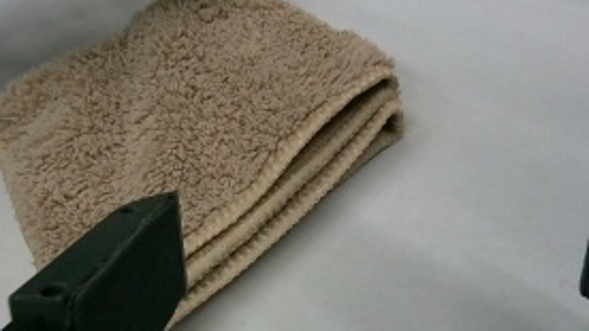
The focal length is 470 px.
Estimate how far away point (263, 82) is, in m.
0.164
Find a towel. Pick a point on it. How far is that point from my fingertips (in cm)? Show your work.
Where the fingertips would meet: pixel (377, 208), depth ≈ 11.2 cm
Towel: pixel (229, 105), depth ≈ 16.1 cm
Forward = object depth − fingertip depth = 16.1 − 11.2 = 4.9 cm
Right of the fingertips ≈ -4.7 cm
Down from the fingertips ≈ -3.3 cm
Straight-line distance = √(forward² + right² + down²) = √(4.9² + (-4.7)² + (-3.3)²) = 7.5 cm
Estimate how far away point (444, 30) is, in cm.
18.5
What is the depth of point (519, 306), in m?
0.124
